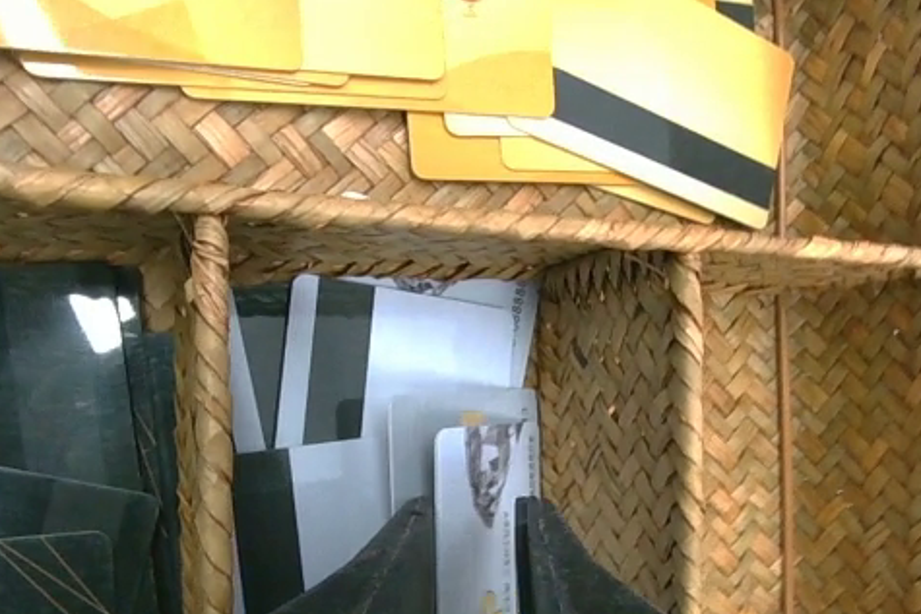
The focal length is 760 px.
what's the forward distance to the tray near (x=619, y=392) from the fingertips along the gripper's axis
A rough figure will do.
Roughly 27 mm
Tell me the sideways offset of the tray near (x=619, y=392) relative to the end effector. A rough figure will do.
Right by 30 mm
Is the white credit card near (x=487, y=585) within a radius of 60 mm around the gripper fingertips?
Yep
